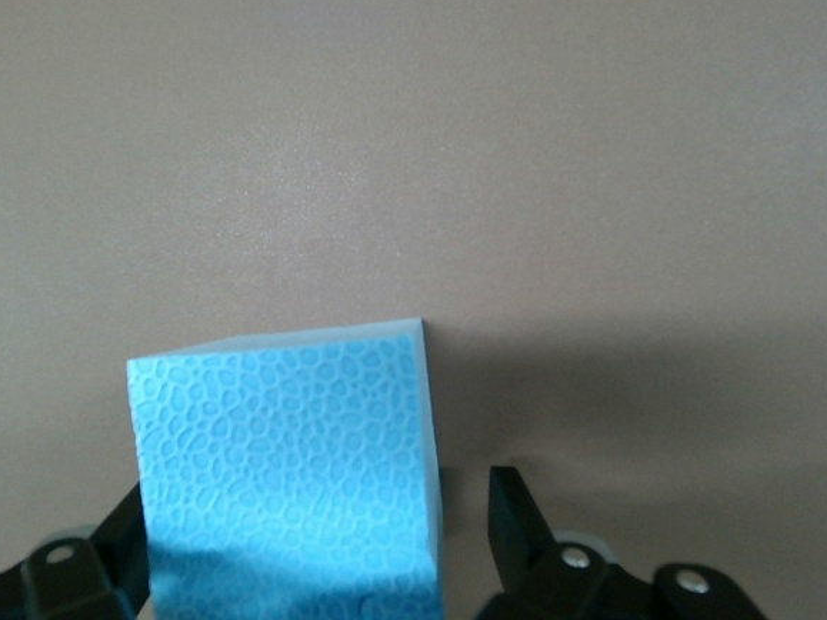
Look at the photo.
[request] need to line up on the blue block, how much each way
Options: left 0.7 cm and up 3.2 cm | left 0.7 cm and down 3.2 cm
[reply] left 0.7 cm and up 3.2 cm
